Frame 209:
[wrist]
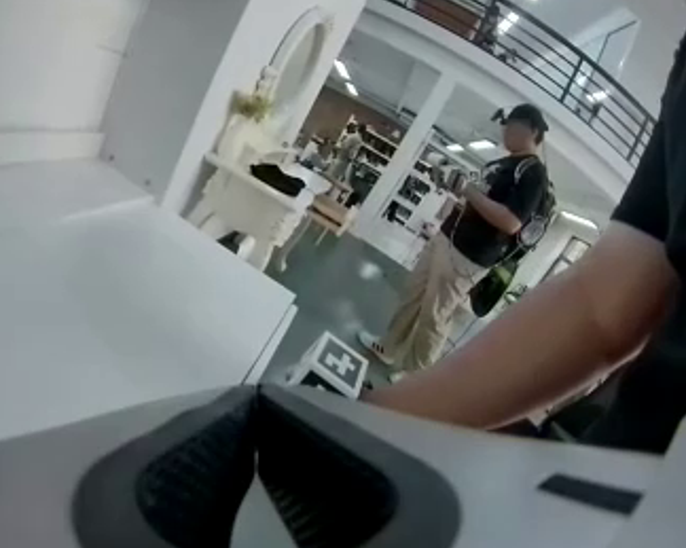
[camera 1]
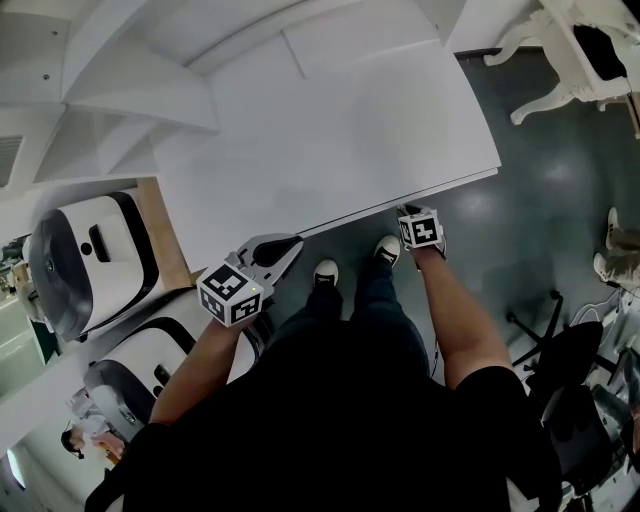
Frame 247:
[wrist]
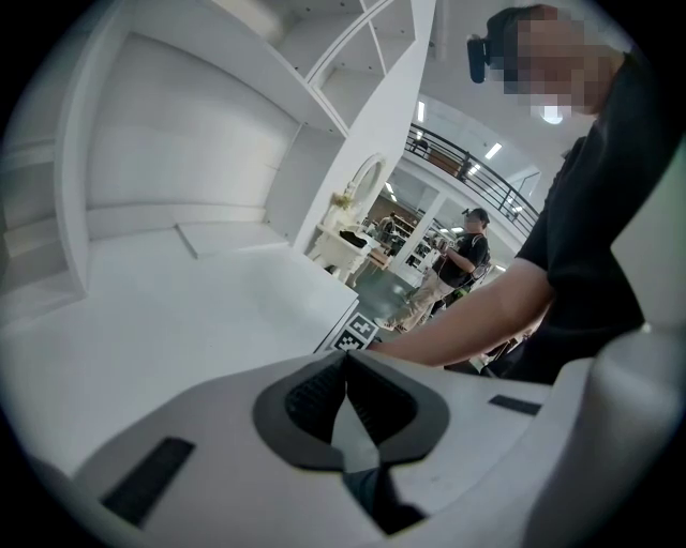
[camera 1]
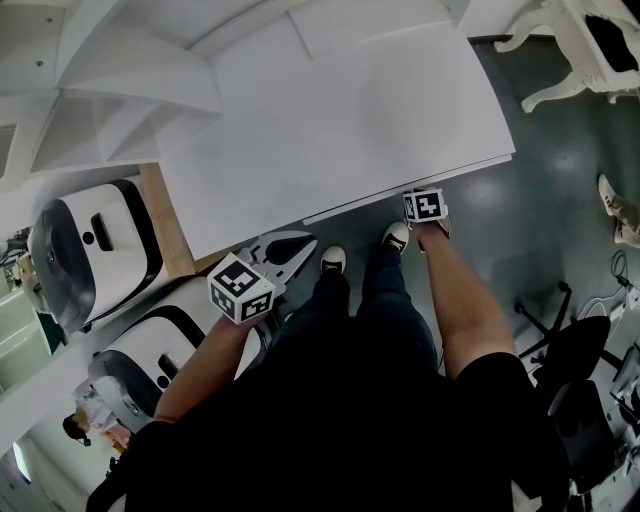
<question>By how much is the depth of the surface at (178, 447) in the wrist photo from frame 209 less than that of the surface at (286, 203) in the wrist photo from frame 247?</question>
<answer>0.589 meters</answer>
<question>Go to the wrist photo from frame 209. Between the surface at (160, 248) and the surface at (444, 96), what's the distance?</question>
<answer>about 4.108 meters</answer>
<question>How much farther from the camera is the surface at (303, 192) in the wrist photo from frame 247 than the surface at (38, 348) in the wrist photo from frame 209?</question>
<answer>0.376 meters</answer>
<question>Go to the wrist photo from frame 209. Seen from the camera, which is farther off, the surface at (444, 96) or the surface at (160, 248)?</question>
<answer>the surface at (444, 96)</answer>
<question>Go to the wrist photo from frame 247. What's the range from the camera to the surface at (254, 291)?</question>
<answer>about 0.390 meters</answer>
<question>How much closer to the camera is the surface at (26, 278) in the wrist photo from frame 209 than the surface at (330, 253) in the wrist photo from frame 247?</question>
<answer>1.055 meters</answer>
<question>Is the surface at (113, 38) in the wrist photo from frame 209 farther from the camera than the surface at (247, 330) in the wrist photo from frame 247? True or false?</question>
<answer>true</answer>
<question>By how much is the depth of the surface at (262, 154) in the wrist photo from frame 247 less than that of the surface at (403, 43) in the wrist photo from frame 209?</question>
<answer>2.919 meters</answer>
